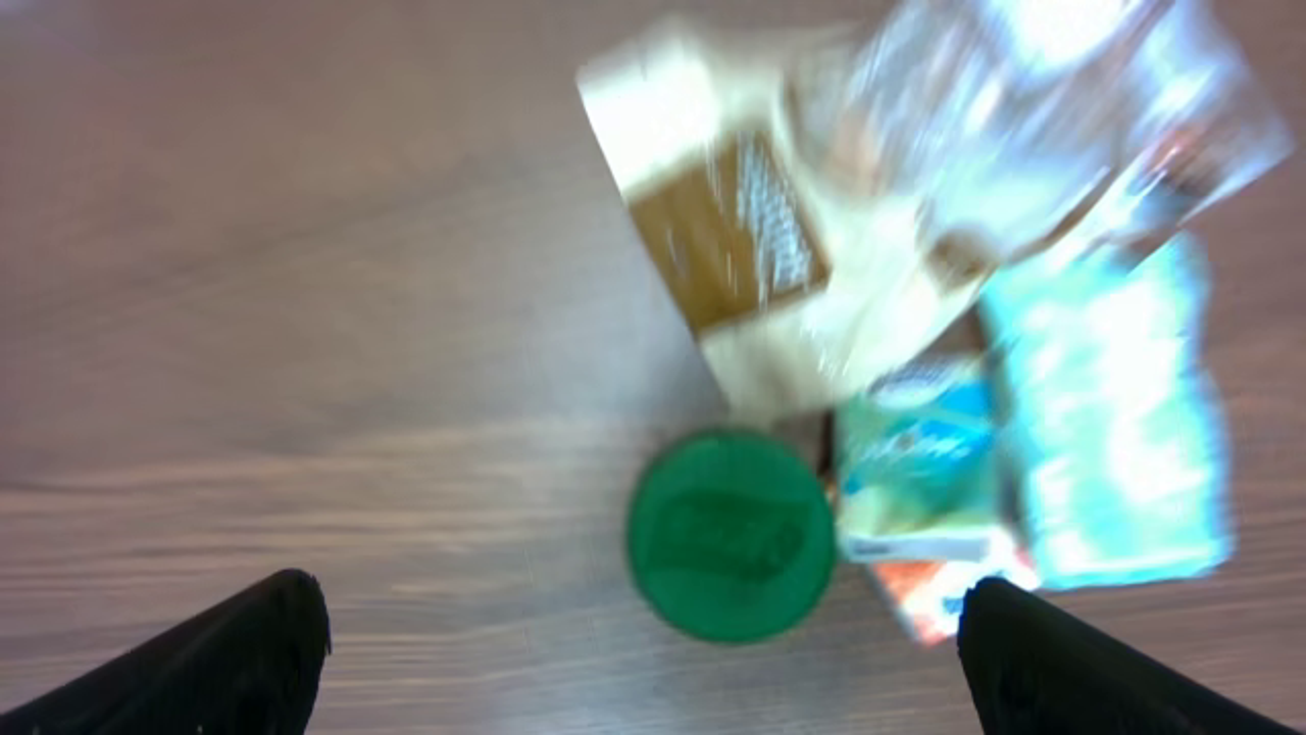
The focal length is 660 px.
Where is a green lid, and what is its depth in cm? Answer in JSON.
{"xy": [731, 523], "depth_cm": 20.3}
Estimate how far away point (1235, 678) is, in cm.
27.3
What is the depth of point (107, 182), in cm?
30.7
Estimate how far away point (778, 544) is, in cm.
20.2
